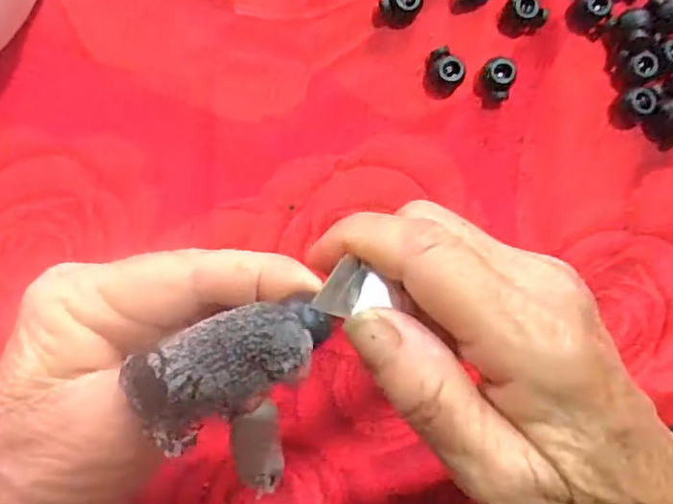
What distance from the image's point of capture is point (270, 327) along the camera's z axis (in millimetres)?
148

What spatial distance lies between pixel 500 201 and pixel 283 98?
11.1 cm

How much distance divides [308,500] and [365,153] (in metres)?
0.156

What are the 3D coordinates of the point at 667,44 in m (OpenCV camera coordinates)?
(0.148, -0.093, 0.262)

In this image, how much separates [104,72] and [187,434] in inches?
7.08

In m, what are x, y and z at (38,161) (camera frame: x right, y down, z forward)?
(-0.134, -0.041, 0.254)

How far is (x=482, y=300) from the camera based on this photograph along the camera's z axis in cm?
14.8

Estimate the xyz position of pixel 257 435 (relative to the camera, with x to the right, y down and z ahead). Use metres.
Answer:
(-0.024, 0.056, 0.178)

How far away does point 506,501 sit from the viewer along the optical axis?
5.89 inches

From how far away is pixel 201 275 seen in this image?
0.162 meters

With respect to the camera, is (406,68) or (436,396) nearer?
(436,396)

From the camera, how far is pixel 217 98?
0.259m

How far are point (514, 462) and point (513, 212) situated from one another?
14.7cm

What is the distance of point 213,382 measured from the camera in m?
0.147

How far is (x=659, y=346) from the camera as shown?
0.266m

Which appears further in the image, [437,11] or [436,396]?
[437,11]

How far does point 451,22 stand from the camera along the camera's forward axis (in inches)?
10.68

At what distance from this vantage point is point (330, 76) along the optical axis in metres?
0.265

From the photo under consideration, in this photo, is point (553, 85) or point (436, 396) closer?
point (436, 396)

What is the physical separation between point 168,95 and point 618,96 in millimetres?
206

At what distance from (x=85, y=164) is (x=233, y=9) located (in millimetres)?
98
